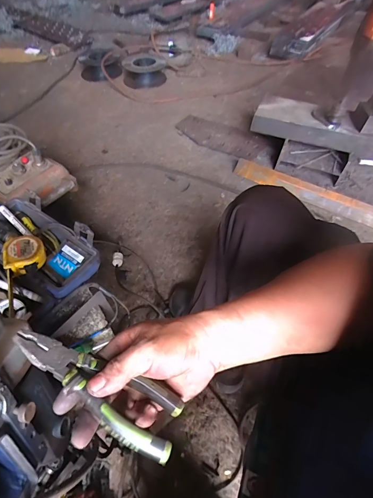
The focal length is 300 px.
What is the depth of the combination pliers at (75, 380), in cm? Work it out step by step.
Edges: (23, 329), (169, 460)
Actual size across the line of sight ≈ 18.4 cm
Size in pixels = √((169 - 23)² + (460 - 329)²) = 196 px
Distance from the camera = focal length × actual size / size in pixels = 300 × 18.4 / 196 = 28.2 cm
